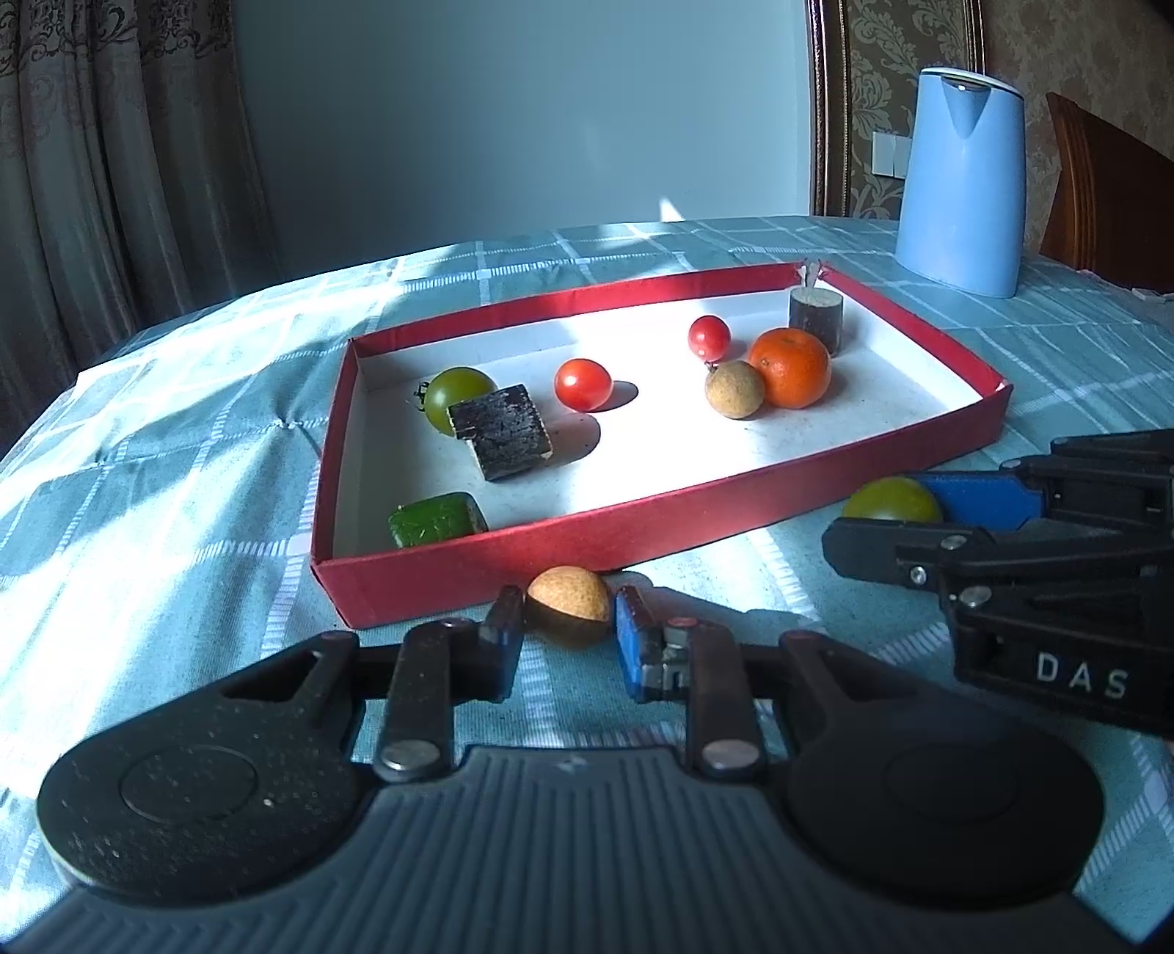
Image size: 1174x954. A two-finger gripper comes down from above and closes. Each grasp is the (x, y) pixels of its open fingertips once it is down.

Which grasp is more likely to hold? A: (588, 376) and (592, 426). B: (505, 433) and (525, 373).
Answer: A

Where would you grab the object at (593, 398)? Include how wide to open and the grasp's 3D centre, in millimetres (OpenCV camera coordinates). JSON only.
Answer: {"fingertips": [[531, 396], [640, 394]], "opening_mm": 54, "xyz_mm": [7, -35, 269]}

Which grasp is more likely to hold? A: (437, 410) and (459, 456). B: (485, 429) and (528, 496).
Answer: B

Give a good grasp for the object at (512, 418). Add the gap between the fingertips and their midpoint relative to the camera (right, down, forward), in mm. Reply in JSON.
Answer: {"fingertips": [[425, 504], [581, 430]], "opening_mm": 76, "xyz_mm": [-26, 0, 223]}

